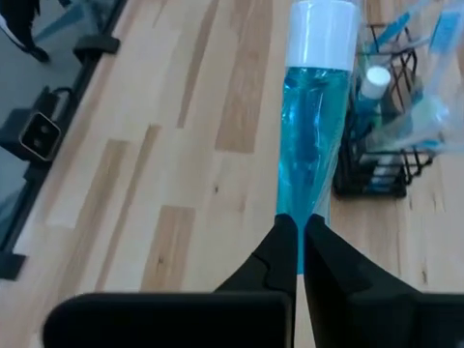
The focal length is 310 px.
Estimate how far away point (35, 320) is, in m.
0.29
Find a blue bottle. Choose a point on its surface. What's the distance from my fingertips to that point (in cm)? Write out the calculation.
Where the fingertips would meet: pixel (298, 228), depth ≈ 10.9 cm
Blue bottle: pixel (325, 19), depth ≈ 9.4 cm
Forward = object depth − fingertip depth = 9.4 − 10.9 = -1.5 cm
Right of the fingertips ≈ 0.7 cm
Down from the fingertips ≈ -6.5 cm
Total distance = √(forward² + right² + down²) = √((-1.5)² + 0.7² + (-6.5)²) = 6.7 cm
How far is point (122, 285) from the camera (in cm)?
30.9
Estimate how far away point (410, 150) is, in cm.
26.3
